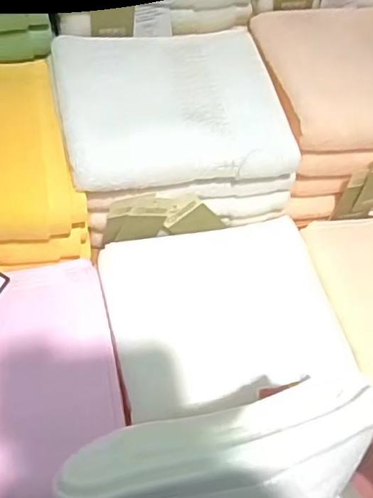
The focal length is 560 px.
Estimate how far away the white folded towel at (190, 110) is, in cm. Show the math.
Opposite edges: (60, 116), (279, 99)
Physical span ≈ 18.4 cm
Apparent span = sqrt((279 - 60)^2 + (116 - 99)^2) = 220 px
Depth = focal length * physical span / apparent span = 560 * 18.4 / 220 = 46.8 cm
